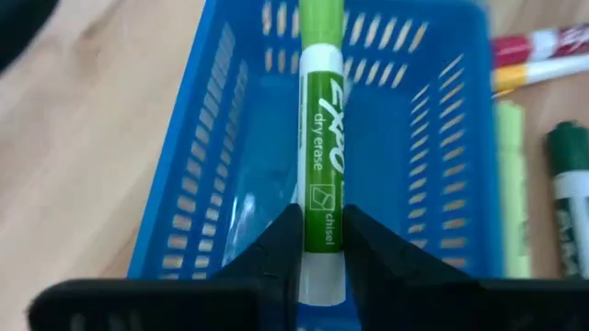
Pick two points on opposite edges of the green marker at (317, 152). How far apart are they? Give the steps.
True span ≈ 1.5 cm
Edge pixels: (300, 153), (342, 152)
Apparent span = √((342 − 300)² + (153 − 152)²) = 42 px
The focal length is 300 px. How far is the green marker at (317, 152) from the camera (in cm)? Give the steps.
Depth = focal length × true span / apparent span = 300 × 1.5 / 42 = 10.7 cm
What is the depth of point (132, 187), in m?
0.16
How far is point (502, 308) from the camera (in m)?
0.04
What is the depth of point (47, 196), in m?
0.15
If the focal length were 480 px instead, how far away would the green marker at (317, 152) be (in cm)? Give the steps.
Depth = focal length × true span / apparent span = 480 × 1.5 / 42 = 17.1 cm
